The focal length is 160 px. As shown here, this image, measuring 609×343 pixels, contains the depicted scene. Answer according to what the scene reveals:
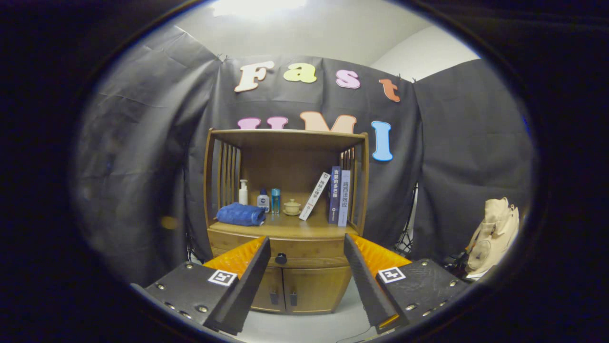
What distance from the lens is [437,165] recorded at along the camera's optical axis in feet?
2.756

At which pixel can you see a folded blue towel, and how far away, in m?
[240, 214], 0.529 m

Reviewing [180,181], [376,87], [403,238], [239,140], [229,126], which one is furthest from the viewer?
[403,238]

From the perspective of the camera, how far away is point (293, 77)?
2.822 feet

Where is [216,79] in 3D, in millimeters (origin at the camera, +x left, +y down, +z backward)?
(681, -831, -767)

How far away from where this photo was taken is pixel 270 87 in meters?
0.852

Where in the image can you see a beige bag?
(492,236)

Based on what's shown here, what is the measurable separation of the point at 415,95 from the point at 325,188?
1277 millimetres

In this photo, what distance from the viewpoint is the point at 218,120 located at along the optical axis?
81.8 cm

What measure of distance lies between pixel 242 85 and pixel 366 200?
110.2 cm

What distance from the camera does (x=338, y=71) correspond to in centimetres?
88.9

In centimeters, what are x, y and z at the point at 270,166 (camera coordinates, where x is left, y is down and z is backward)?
(21.1, -6.8, -82.7)

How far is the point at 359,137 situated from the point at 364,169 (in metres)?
0.125

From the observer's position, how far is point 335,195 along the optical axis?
0.623 m

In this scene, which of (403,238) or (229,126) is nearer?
(229,126)

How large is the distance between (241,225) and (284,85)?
0.973 metres

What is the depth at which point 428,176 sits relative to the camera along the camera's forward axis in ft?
2.991

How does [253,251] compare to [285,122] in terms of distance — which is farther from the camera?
[285,122]

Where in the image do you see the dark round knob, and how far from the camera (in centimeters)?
[281, 258], 43.4 centimeters

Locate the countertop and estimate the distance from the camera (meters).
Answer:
(304, 229), 0.549 meters

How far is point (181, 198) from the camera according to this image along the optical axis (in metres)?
0.695

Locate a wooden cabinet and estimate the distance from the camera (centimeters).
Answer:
[285, 224], 60.9 centimeters
